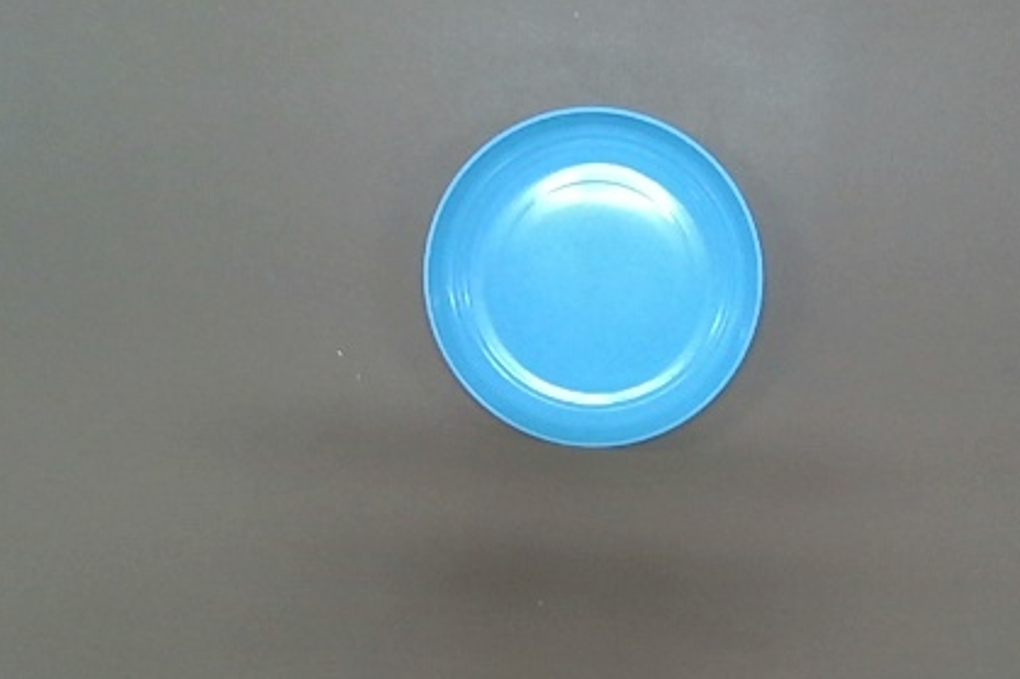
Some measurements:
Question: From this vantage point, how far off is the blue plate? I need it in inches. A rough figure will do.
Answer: 22

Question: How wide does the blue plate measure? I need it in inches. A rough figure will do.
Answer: 8

